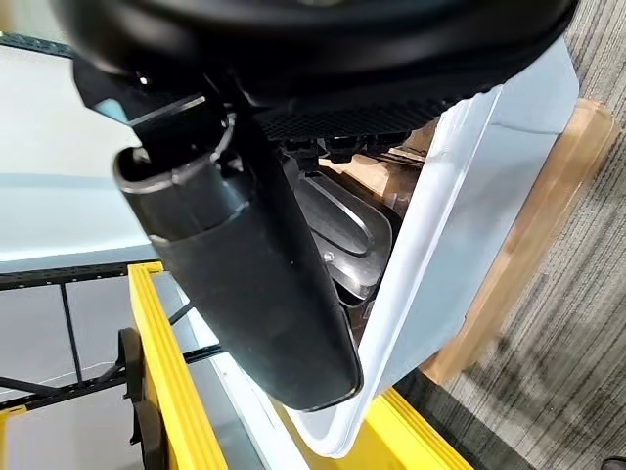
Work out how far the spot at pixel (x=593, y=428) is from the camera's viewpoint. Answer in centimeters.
53.2 centimeters
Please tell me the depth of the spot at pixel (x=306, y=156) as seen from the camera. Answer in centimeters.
15.8 centimeters
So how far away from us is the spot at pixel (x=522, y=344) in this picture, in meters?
0.615 meters
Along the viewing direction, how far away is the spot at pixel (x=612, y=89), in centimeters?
47.5 centimeters
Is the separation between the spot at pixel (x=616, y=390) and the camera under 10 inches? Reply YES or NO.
NO
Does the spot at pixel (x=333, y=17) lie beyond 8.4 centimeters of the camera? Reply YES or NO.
NO
